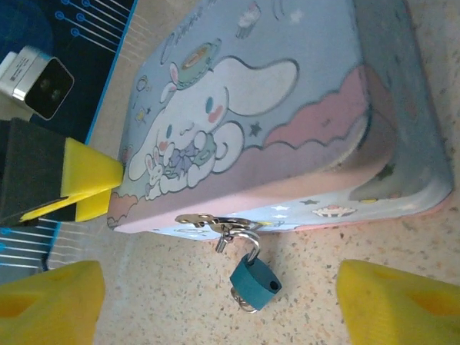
L/R offset from the fingertips to the metal hasp at (210, 223) = left: 0.004 m
L/R offset from the fingertips to the small teal padlock at (254, 280) = right: 0.019 m
fingers to the metal hasp at (210, 223) forward along the tool axis = 0.046 m
